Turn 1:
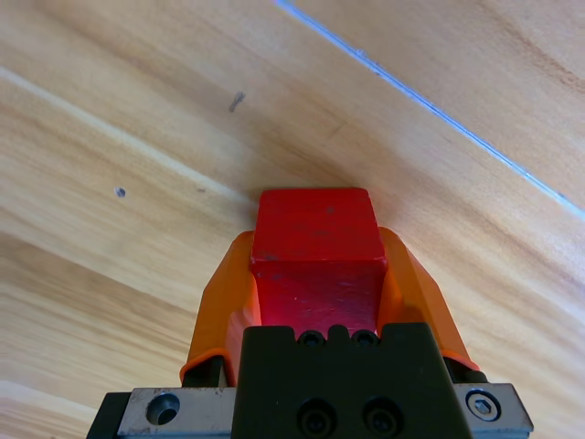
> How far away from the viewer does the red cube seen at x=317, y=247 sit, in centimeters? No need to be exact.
11 cm.
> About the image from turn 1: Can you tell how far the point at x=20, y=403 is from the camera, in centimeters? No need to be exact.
26 cm.
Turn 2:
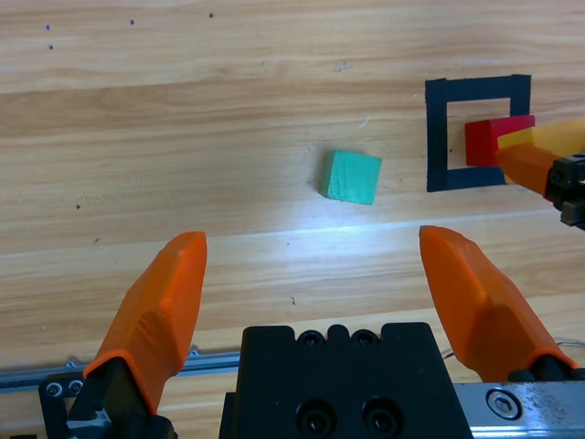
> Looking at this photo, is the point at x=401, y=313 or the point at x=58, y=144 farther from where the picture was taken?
The point at x=401, y=313.
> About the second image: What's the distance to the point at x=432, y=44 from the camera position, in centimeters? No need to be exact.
32 cm.
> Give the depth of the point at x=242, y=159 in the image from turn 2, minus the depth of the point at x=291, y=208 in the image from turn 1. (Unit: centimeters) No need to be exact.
20 cm.
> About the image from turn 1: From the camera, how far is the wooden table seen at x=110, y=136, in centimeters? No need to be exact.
13 cm.
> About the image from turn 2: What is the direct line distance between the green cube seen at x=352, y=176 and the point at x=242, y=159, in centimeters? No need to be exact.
10 cm.
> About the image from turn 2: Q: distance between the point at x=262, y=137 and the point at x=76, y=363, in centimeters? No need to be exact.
28 cm.
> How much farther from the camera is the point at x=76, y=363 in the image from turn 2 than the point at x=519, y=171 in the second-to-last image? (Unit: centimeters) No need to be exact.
22 cm.
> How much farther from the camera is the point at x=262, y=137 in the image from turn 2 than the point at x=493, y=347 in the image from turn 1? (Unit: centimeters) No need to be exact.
14 cm.
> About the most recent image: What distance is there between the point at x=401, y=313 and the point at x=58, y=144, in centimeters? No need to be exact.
36 cm.
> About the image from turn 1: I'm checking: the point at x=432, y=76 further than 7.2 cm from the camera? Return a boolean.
True
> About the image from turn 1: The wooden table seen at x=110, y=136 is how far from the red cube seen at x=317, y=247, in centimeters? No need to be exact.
9 cm.
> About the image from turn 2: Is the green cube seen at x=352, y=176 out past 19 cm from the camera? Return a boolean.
True
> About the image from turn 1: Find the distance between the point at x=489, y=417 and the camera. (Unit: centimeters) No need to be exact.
7 cm.
